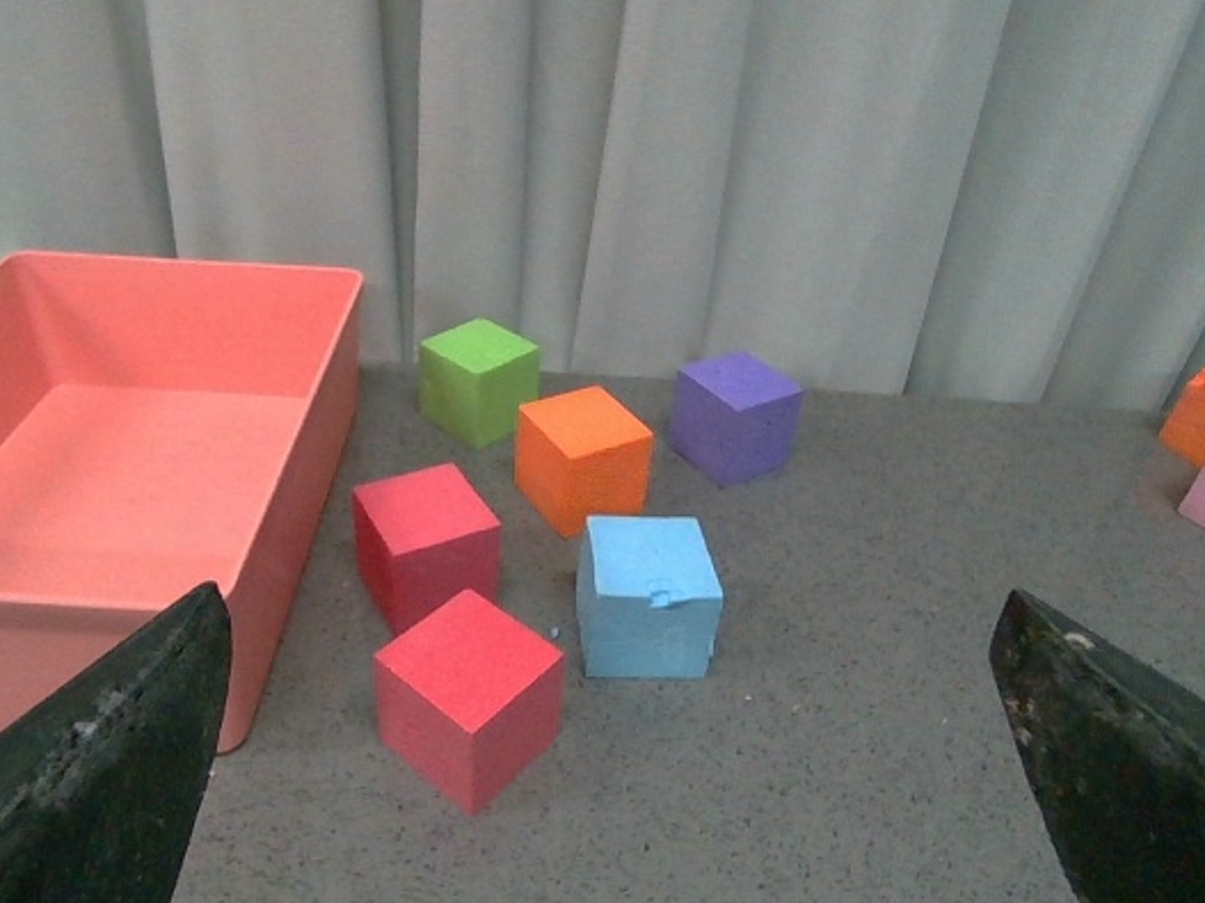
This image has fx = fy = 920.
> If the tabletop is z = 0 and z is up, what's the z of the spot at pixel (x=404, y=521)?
6.0cm.
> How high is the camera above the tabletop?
34.4cm.
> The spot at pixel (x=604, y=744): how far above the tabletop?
0.0cm.
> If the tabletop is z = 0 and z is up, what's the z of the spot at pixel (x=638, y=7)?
27.4cm.
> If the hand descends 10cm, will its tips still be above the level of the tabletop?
Yes.
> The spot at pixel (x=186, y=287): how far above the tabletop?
8.7cm.
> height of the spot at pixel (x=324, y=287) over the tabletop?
9.3cm.
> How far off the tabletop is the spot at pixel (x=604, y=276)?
9.0cm.
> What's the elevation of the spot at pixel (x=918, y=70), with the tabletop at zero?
24.8cm.
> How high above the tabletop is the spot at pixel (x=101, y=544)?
0.0cm.
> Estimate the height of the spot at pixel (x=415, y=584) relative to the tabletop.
3.6cm.
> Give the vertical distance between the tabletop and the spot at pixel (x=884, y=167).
18.4cm.
